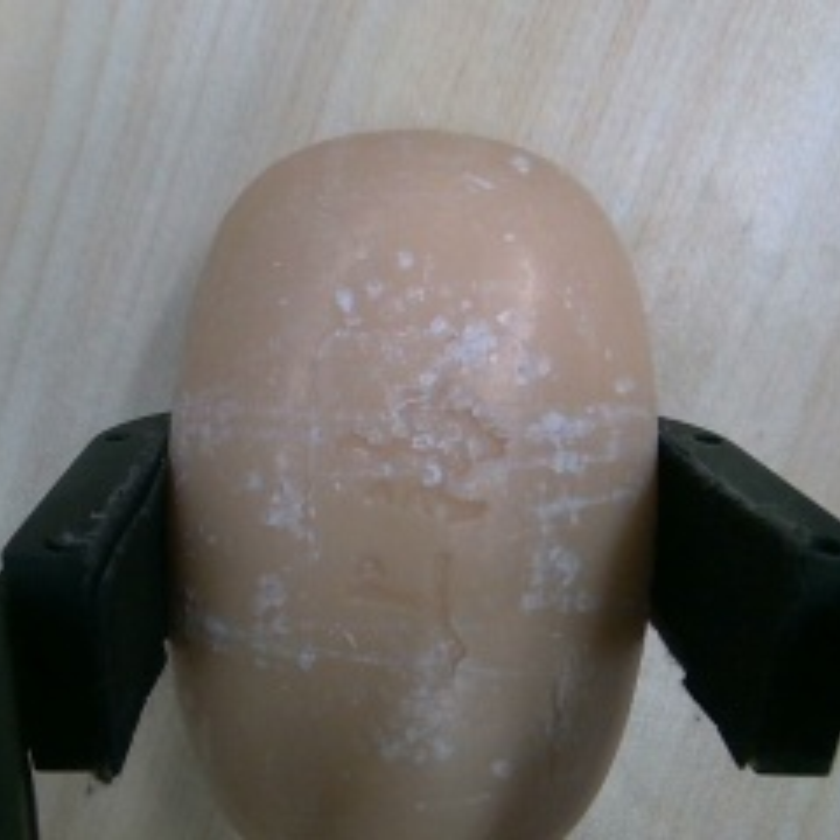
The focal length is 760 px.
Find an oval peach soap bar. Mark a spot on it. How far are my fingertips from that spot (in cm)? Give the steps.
Where the fingertips would meet: at (401, 470), depth ≈ 11.4 cm
Oval peach soap bar: at (414, 411), depth ≈ 7.3 cm
Forward = object depth − fingertip depth = 7.3 − 11.4 = -4.1 cm
Right of the fingertips ≈ -0.2 cm
Down from the fingertips ≈ -0.8 cm
Distance = √(forward² + right² + down²) = √((-4.1)² + (-0.2)² + (-0.8)²) = 4.2 cm
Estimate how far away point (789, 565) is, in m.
0.067
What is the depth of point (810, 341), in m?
0.113
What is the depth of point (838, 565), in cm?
6.5
